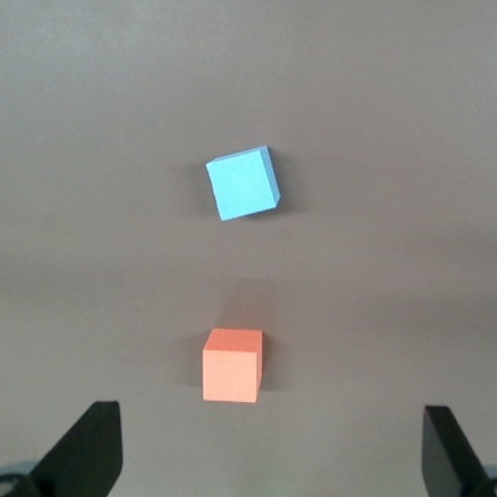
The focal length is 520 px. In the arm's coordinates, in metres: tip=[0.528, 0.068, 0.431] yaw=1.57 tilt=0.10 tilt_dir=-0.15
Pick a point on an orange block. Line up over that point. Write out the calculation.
Orange block: pixel (231, 350)
Going straight down, the gripper lands at: (303, 198)
Offset right in the image: about -0.082 m
Offset up in the image: about -0.164 m
Image right, in the arm's axes = (cos(yaw), sin(yaw)) = (cos(1.57), sin(1.57)) = (0.001, 1.000)
Image up, in the arm's axes = (-sin(yaw), cos(yaw)) = (-1.000, 0.001)
Move = offset right * image right + offset up * image up = -0.082 * (0.001, 1.000) + (-0.164) * (-1.000, 0.001) = (0.164, -0.082) m
Target = tip + move = (0.528, 0.068) + (0.164, -0.082) = (0.692, -0.014) m
Distance to move = sqrt(0.164^2 + (-0.082)^2) = 0.183 m
Lined up before moving (within 0.02 m)? 0.183 >= 0.02, so no
